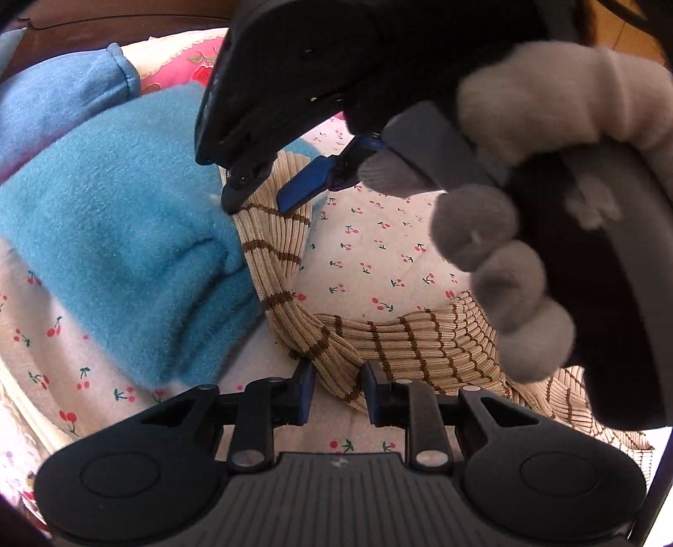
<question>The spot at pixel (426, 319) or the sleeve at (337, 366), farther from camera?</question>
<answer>The spot at pixel (426, 319), it's more distant.</answer>
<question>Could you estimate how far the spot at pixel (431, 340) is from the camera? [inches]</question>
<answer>The depth is 8.3 in.</answer>
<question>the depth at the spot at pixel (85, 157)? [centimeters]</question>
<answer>About 14.3 cm.</answer>
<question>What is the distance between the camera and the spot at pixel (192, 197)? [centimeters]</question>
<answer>Close to 15.9 cm.</answer>
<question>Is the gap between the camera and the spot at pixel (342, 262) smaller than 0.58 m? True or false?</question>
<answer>true</answer>
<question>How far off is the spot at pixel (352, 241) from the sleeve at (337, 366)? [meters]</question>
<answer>roughly 0.161 m</answer>
